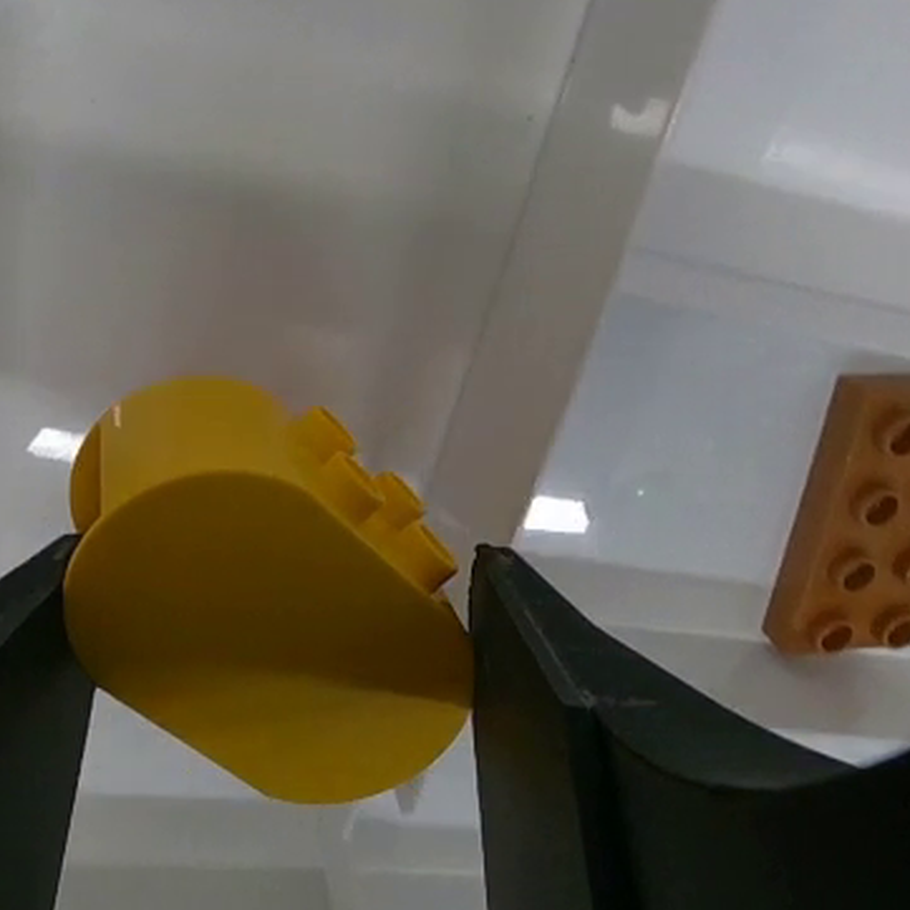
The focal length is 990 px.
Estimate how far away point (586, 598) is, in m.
0.211
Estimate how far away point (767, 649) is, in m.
0.226
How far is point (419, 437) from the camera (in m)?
0.188
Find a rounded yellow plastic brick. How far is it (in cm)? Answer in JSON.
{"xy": [253, 578], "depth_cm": 12.3}
